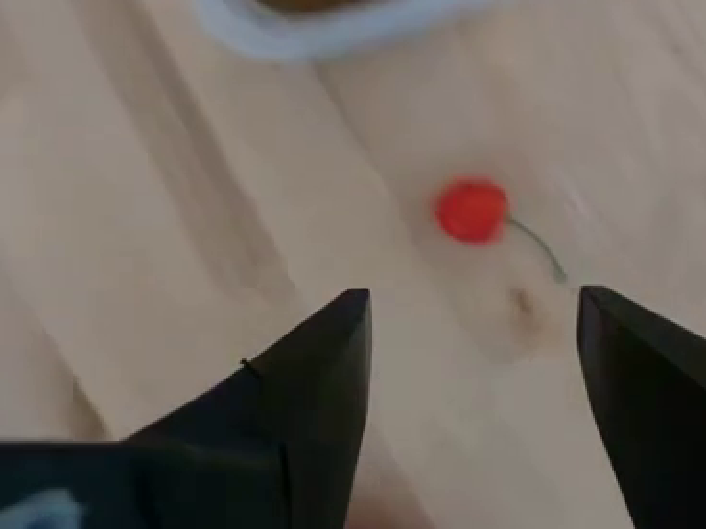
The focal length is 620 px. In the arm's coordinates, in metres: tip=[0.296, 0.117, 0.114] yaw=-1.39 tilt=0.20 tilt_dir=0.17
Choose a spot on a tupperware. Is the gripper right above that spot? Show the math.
Tupperware: at (373, 8)
Going straight down, the gripper lands at: (442, 207)
Offset right in the image ≈ -0.022 m
Offset up in the image ≈ 0.062 m
Image right, in the arm's axes = (cos(yaw), sin(yaw)) = (cos(-1.39), sin(-1.39)) = (0.180, -0.984)
Image up, in the arm's axes = (-sin(yaw), cos(yaw)) = (0.984, 0.180)
Move = offset right × image right + offset up × image up = -0.022 × (0.180, -0.984) + 0.062 × (0.984, 0.180) = (0.057, 0.033) m
New position = tip + move = (0.296, 0.117) + (0.057, 0.033) = (0.353, 0.150) m
Distance to move = √(0.057² + 0.033²) = 0.066 m
Lined up (within 0.02 m)? 0.066 ≥ 0.02, so no
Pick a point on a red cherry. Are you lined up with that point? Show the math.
Red cherry: at (470, 211)
Going straight down, the gripper lands at: (442, 207)
Offset right in the image ≈ 0.010 m
Offset up in the image ≈ -0.002 m
Image right, in the arm's axes = (cos(yaw), sin(yaw)) = (cos(-1.39), sin(-1.39)) = (0.180, -0.984)
Image up, in the arm's axes = (-sin(yaw), cos(yaw)) = (0.984, 0.180)
Move = offset right × image right + offset up × image up = 0.010 × (0.180, -0.984) + (-0.002) × (0.984, 0.180) = (0.000, -0.010) m
New position = tip + move = (0.296, 0.117) + (0.000, -0.010) = (0.296, 0.107) m
Distance to move = √(0.000² + (-0.010)²) = 0.010 m
Lined up (within 0.02 m)? 0.010 < 0.02, so yes
